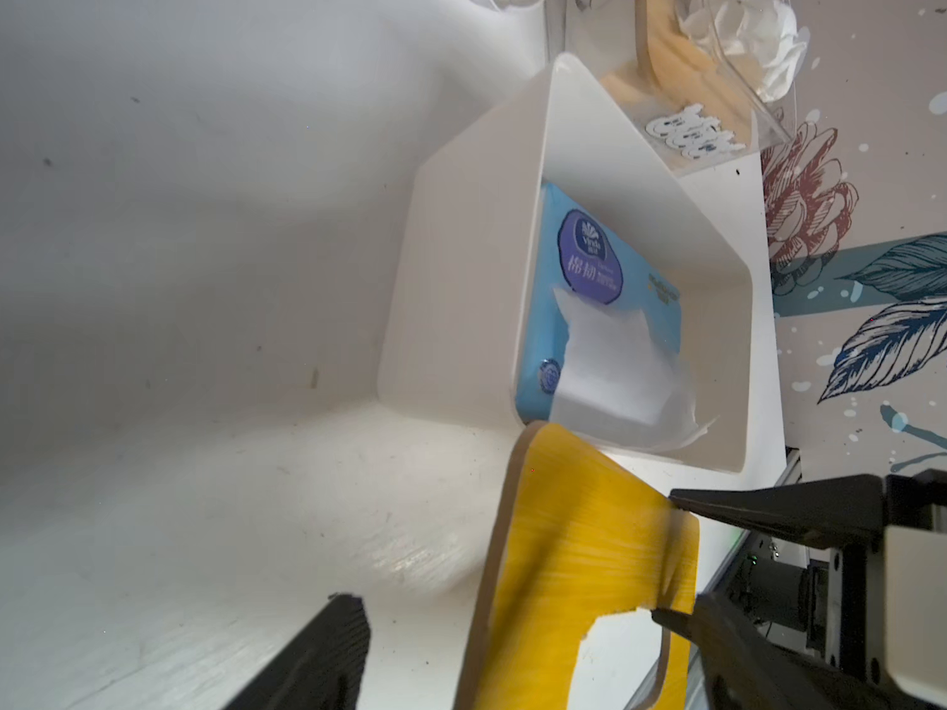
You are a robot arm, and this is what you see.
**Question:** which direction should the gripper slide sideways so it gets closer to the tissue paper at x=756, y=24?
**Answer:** right

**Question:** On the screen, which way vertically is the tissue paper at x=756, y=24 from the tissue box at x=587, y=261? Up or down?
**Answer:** up

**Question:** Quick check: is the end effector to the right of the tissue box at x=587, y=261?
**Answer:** no

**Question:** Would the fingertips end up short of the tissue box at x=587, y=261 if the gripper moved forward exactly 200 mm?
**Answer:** no

